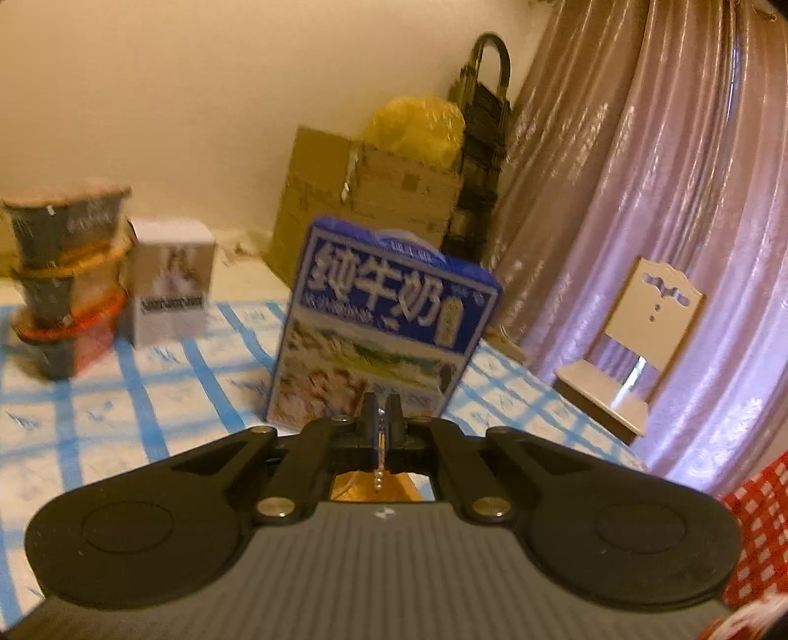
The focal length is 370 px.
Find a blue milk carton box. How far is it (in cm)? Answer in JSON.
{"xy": [384, 314], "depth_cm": 40.7}
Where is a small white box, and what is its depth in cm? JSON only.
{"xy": [171, 265], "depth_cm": 47.8}
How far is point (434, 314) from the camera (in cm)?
40.7
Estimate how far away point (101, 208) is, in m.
0.34
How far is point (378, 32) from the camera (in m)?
1.07
